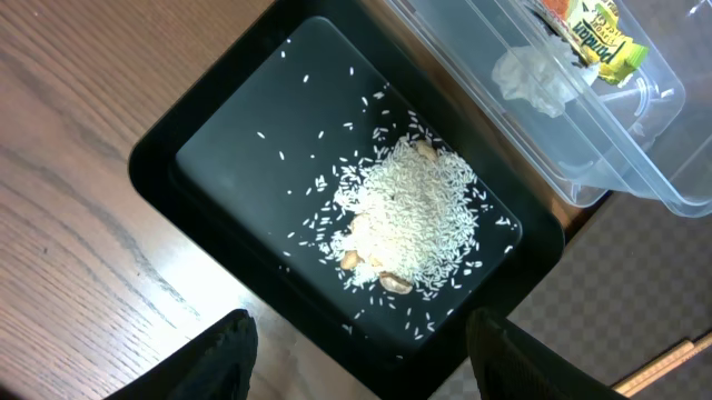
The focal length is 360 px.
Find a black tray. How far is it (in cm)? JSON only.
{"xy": [211, 172], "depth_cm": 27.0}
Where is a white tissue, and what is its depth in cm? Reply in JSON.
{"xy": [527, 77], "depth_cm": 24.0}
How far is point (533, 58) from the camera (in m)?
0.21
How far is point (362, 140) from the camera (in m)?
0.28
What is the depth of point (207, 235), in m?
0.26
